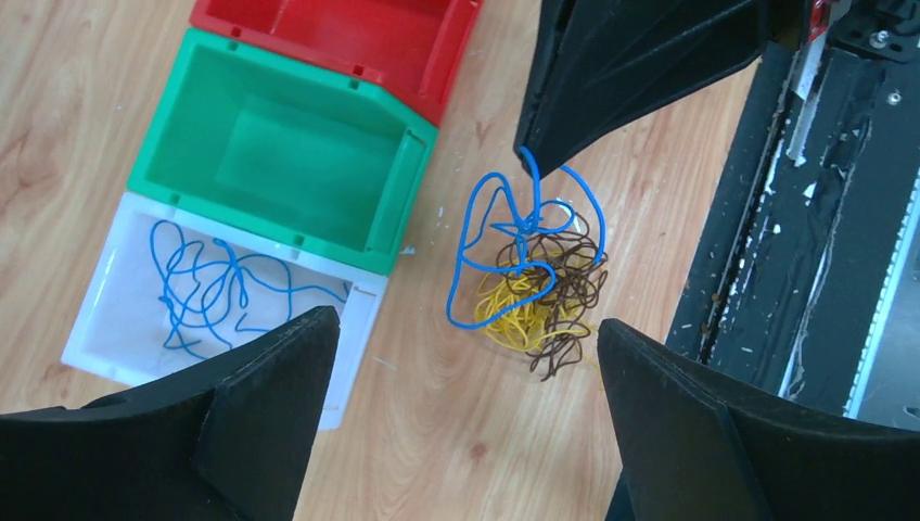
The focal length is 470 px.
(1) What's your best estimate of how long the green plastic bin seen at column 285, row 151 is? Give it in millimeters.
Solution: 184
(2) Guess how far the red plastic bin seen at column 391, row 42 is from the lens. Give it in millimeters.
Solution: 398
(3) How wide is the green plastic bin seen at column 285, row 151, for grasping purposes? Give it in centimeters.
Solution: 12.0
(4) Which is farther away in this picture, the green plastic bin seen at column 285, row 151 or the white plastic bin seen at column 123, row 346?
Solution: green plastic bin
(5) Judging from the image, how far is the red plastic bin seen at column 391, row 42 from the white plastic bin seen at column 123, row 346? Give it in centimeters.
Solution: 31.4
